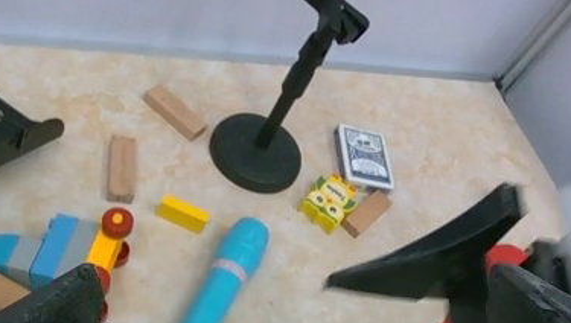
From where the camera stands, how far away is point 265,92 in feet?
2.79

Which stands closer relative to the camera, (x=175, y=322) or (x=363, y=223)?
(x=175, y=322)

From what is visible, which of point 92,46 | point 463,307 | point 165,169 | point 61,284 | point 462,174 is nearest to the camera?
point 61,284

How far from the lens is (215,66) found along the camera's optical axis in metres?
0.84

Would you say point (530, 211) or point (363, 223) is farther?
point (530, 211)

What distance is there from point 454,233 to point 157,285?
0.34m

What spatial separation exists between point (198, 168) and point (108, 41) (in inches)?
8.39

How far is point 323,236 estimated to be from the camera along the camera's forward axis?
0.73 m

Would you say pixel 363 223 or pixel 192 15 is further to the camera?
pixel 192 15

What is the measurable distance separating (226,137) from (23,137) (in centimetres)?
23.3

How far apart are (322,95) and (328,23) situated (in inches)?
11.24

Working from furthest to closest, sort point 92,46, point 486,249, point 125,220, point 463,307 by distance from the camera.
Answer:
point 92,46, point 125,220, point 463,307, point 486,249

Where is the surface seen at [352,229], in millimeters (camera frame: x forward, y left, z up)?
(748, -77, -78)

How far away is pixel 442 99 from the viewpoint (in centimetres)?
100.0

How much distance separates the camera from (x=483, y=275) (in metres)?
0.37

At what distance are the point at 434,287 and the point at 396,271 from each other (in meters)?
0.03

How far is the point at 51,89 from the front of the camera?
718mm

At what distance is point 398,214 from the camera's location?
2.646 feet

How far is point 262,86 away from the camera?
2.815 ft

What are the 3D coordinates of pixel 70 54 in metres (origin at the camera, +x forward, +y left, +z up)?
(0.762, 0.245, 0.122)

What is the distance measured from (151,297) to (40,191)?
15.0 centimetres

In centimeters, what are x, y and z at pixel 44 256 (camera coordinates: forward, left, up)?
(54.9, 20.1, -8.0)

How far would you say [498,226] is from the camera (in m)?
0.34
